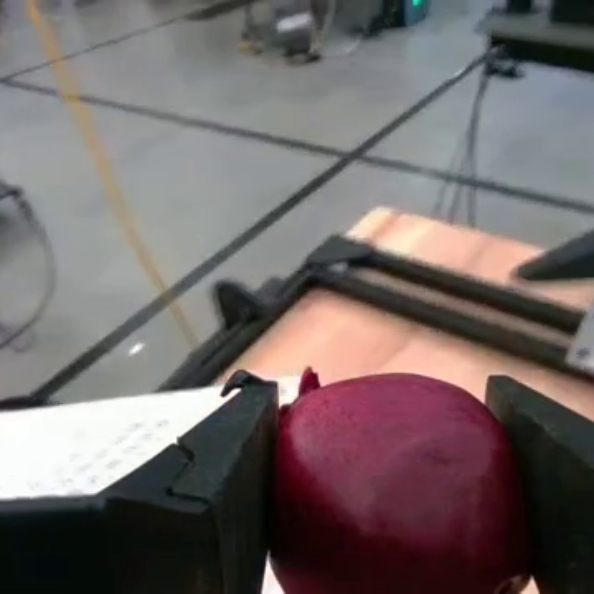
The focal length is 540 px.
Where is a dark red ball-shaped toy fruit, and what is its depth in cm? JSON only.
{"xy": [396, 512], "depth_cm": 7.5}
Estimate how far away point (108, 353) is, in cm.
179.9
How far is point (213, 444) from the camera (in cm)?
7.5
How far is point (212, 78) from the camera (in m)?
3.948
